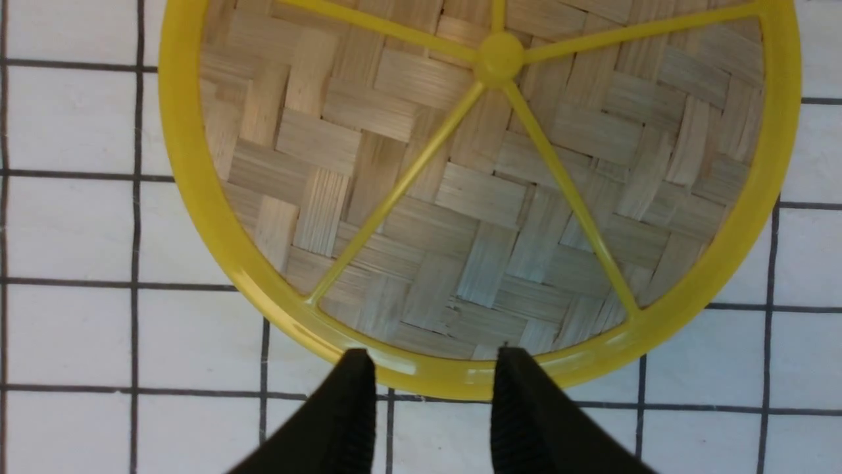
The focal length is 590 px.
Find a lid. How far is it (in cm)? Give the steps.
Pixel: (486, 184)
Endpoints: (185, 198), (774, 198)
Span in pixels = 774 - 185 = 589 px
Real span ≈ 20.4 cm
Depth = focal length · real span / span in pixels = 590 · 20.4 / 589 = 20.4 cm
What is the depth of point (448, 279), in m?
0.199
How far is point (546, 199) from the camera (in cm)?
19.5
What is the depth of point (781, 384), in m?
0.231
